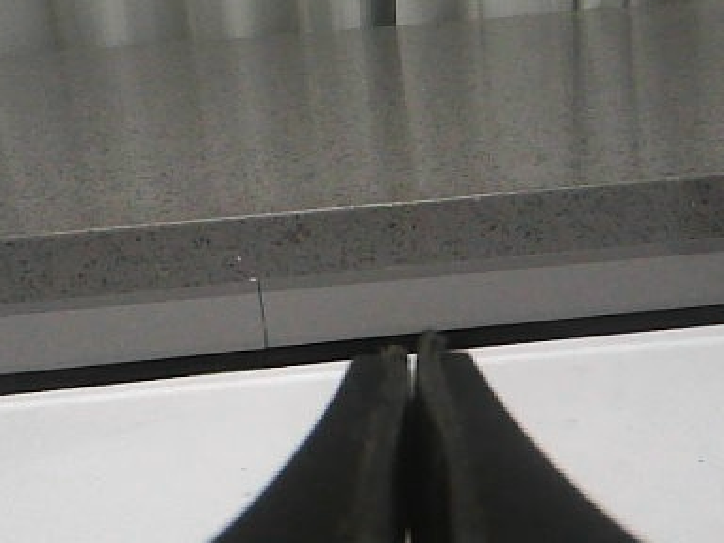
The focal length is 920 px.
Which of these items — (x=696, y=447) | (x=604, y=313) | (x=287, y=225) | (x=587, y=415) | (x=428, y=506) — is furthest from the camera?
(x=604, y=313)

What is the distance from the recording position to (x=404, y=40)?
98.4 cm

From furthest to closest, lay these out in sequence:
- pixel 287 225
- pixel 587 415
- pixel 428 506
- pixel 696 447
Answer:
pixel 287 225
pixel 587 415
pixel 696 447
pixel 428 506

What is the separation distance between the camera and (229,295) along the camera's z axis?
1.782 ft

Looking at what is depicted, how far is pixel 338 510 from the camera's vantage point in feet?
0.270

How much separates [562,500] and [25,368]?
0.531 meters

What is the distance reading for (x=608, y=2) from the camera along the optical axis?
1.067 m

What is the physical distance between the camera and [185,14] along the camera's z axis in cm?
111.0

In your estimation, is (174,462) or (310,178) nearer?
(174,462)

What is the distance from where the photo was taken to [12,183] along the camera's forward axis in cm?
61.6

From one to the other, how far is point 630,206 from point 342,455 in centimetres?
44.6

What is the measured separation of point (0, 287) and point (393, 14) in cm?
68.7

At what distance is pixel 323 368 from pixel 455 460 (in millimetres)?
461

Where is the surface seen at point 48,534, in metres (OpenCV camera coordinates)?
(-0.141, 0.118, 0.440)

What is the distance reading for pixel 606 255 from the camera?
53.0 cm

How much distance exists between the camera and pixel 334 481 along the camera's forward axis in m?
0.089

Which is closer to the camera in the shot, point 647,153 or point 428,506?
point 428,506

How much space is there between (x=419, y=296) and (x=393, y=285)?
18mm

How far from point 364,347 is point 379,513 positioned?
479mm

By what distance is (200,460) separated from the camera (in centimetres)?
48.0

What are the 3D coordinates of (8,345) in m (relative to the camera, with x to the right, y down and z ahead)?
(-0.205, 0.042, 0.558)

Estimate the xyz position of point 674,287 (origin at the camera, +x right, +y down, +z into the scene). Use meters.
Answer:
(0.185, 0.010, 0.544)

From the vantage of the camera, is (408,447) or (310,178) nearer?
(408,447)
